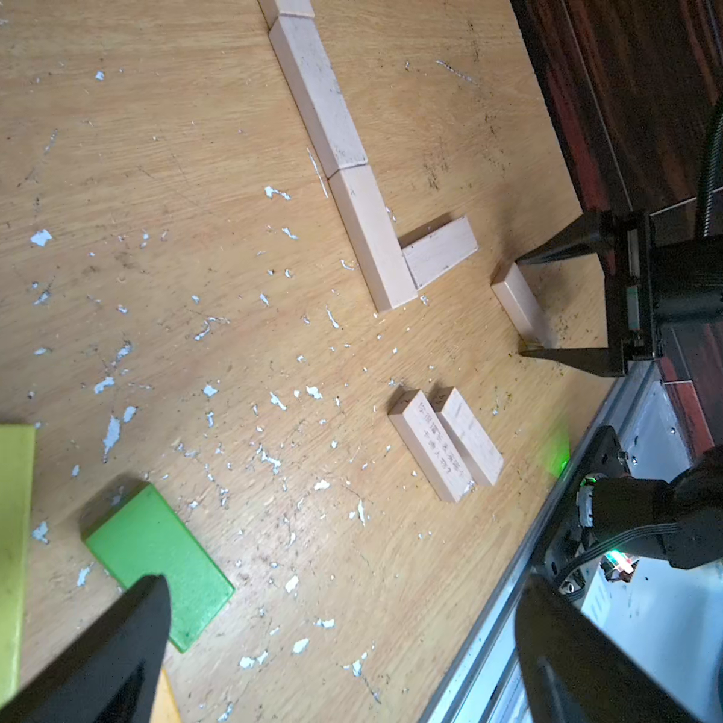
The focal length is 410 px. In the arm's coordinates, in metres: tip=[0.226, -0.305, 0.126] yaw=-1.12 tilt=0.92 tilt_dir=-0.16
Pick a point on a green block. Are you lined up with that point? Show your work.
Green block: pixel (141, 543)
Spot straight below the gripper: (191, 540)
Error right in the picture ≈ -0.020 m
Error up in the picture ≈ 0.001 m
Picture right, in the arm's axes = (cos(yaw), sin(yaw)) = (cos(-1.12), sin(-1.12)) = (0.436, -0.900)
Picture up, in the arm's axes = (-sin(yaw), cos(yaw)) = (0.900, 0.436)
Move = error right · picture right + error up · picture up = -0.020 · (0.436, -0.900) + 0.001 · (0.900, 0.436) = (-0.008, 0.018) m
New position = tip + move = (0.226, -0.305) + (-0.008, 0.018) = (0.218, -0.287) m
Length of the move = √((-0.008)² + 0.018²) = 0.01970 m
Lined up (within 0.02 m)? 0.01970 < 0.02, so yes
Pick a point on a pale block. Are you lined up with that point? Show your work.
Pale block: pixel (478, 450)
Spot straight below the gripper: (191, 540)
Error right in the picture ≈ 0.207 m
Error up in the picture ≈ 0.041 m
Picture right, in the arm's axes = (cos(yaw), sin(yaw)) = (cos(-1.12), sin(-1.12)) = (0.436, -0.900)
Picture up, in the arm's axes = (-sin(yaw), cos(yaw)) = (0.900, 0.436)
Move = error right · picture right + error up · picture up = 0.207 · (0.436, -0.900) + 0.041 · (0.900, 0.436) = (0.127, -0.168) m
New position = tip + move = (0.226, -0.305) + (0.127, -0.168) = (0.353, -0.473) m
Length of the move = √(0.127² + (-0.168)²) = 0.211 m
Lined up (within 0.02 m)? 0.211 ≥ 0.02, so no
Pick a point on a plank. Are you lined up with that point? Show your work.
Plank: pixel (446, 247)
Spot straight below the gripper: (191, 540)
Error right in the picture ≈ 0.181 m
Error up in the picture ≈ 0.185 m
Picture right, in the arm's axes = (cos(yaw), sin(yaw)) = (cos(-1.12), sin(-1.12)) = (0.436, -0.900)
Picture up, in the arm's axes = (-sin(yaw), cos(yaw)) = (0.900, 0.436)
Move = error right · picture right + error up · picture up = 0.181 · (0.436, -0.900) + 0.185 · (0.900, 0.436) = (0.245, -0.082) m
New position = tip + move = (0.226, -0.305) + (0.245, -0.082) = (0.471, -0.387) m
Length of the move = √(0.245² + (-0.082)²) = 0.258 m
Lined up (within 0.02 m)? 0.258 ≥ 0.02, so no
